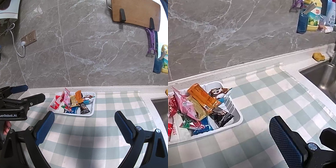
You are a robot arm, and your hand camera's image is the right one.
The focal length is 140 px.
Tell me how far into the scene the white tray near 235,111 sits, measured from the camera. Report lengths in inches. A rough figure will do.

Estimated at 16 in.

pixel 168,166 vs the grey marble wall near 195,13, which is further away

The more distant is the grey marble wall near 195,13.

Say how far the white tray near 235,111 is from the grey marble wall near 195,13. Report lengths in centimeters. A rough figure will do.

About 31 cm apart.

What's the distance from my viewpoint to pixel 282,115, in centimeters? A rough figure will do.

45 cm from the camera.

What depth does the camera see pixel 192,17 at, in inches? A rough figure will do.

13 in from the camera.

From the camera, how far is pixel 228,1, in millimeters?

Maybe 360 mm.

